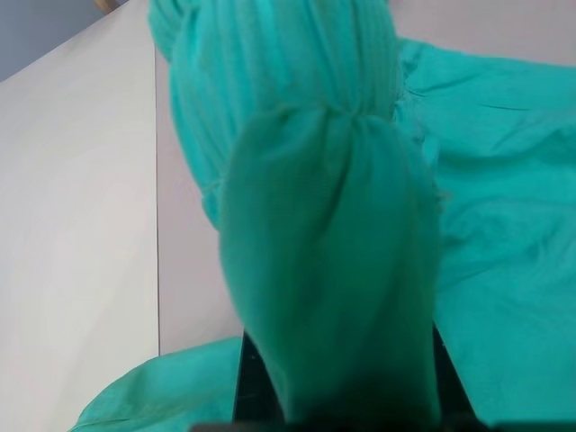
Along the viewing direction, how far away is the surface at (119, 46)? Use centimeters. approximately 51.2 centimeters
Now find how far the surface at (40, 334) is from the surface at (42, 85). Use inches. approximately 17.2 inches
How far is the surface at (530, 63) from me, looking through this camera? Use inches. approximately 8.7 inches
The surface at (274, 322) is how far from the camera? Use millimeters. approximately 90 millimeters
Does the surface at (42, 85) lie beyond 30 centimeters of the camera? yep
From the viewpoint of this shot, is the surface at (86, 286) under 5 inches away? nope
